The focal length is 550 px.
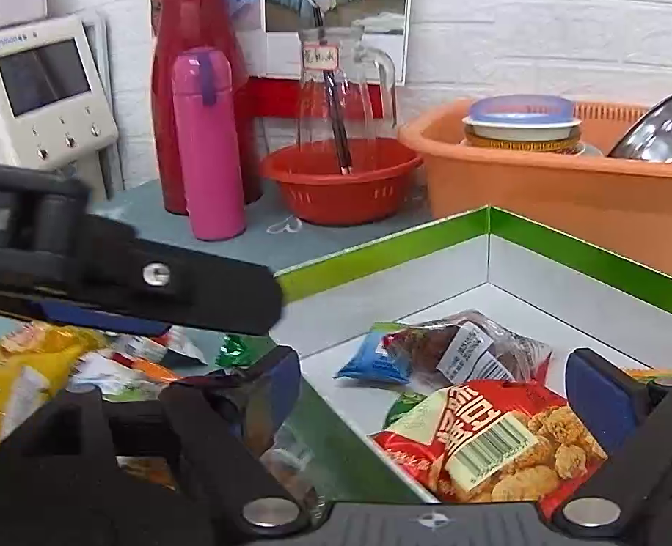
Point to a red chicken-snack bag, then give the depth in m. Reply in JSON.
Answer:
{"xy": [491, 441], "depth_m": 0.191}

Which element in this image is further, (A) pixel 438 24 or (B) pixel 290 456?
(A) pixel 438 24

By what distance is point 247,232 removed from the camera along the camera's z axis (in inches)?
23.27

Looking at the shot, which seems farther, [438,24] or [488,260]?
[438,24]

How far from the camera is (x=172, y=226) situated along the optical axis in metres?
0.629

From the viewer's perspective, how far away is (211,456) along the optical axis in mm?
73

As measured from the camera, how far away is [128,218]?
672 mm

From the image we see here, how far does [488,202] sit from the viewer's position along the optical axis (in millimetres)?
402

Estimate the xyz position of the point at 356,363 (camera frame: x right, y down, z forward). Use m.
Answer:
(0.011, 0.055, 0.331)

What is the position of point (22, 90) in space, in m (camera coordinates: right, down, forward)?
(-0.461, -0.241, 0.658)

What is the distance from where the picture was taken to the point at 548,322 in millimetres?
369

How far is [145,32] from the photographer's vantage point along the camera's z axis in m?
0.741

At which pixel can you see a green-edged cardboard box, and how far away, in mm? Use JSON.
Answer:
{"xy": [651, 278], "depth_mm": 287}

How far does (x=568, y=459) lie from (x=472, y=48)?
0.524 metres

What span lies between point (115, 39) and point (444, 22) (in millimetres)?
526

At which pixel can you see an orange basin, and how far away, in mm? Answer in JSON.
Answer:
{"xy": [601, 199], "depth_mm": 355}

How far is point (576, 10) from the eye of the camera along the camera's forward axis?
0.515 metres

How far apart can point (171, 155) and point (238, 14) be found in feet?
0.672

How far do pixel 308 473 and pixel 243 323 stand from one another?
0.121m

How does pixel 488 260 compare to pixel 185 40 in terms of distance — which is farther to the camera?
pixel 185 40
